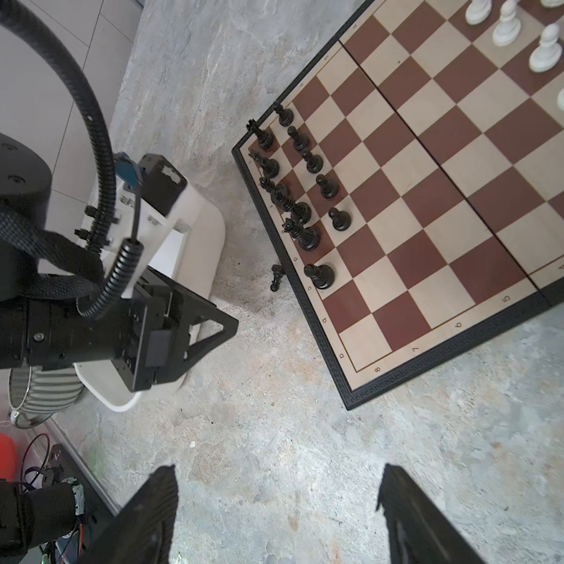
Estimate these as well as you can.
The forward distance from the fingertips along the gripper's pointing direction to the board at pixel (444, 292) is 13.9 cm.
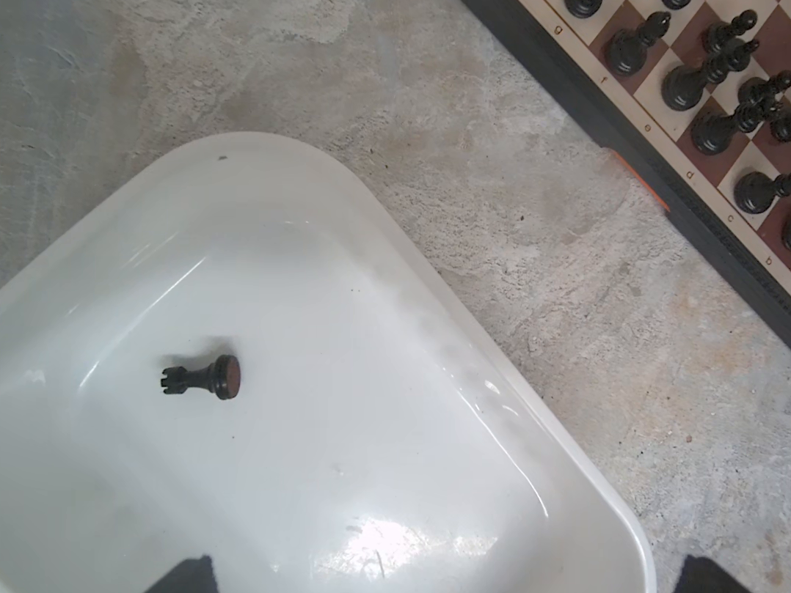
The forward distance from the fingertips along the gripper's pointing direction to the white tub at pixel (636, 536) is 6.8 cm.
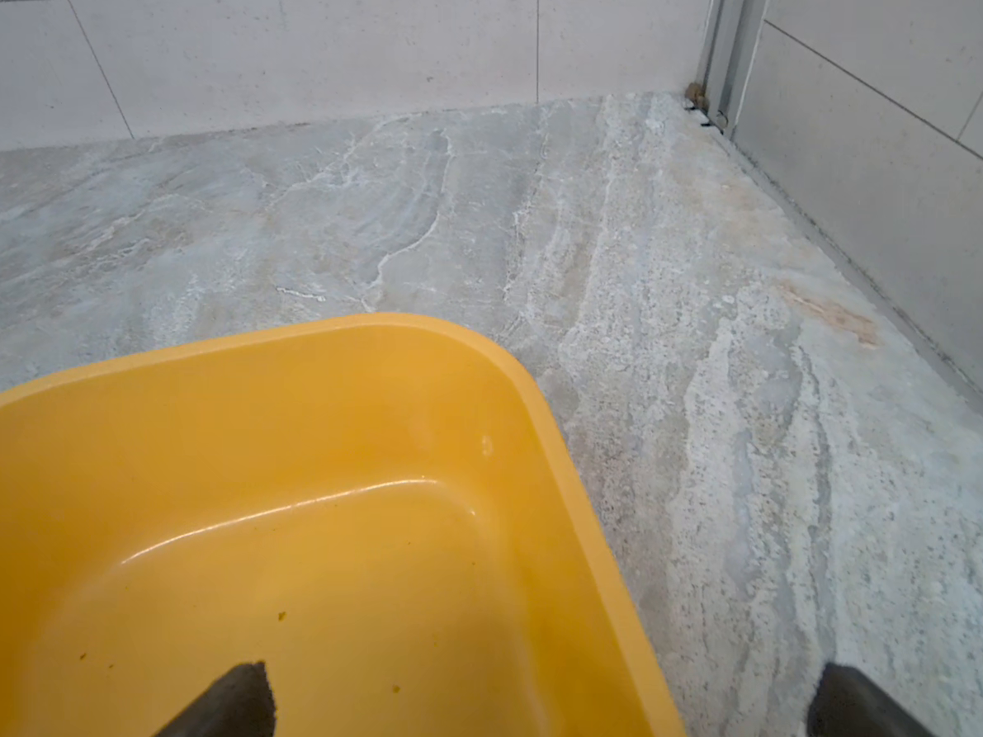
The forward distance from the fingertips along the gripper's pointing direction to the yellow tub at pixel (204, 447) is 8.7 cm.
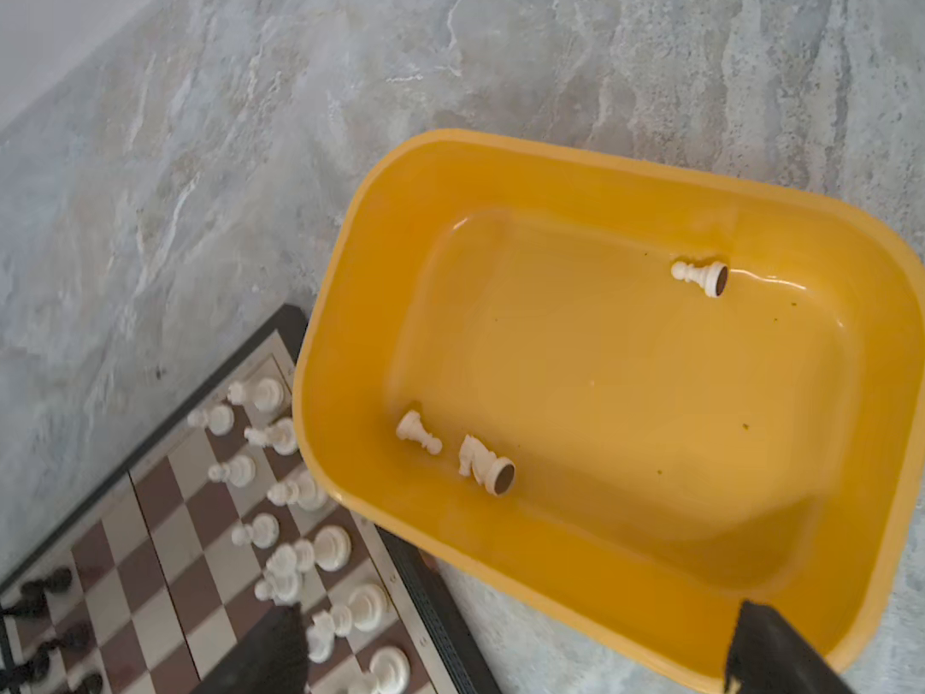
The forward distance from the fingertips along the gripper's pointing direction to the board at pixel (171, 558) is 18.5 cm.
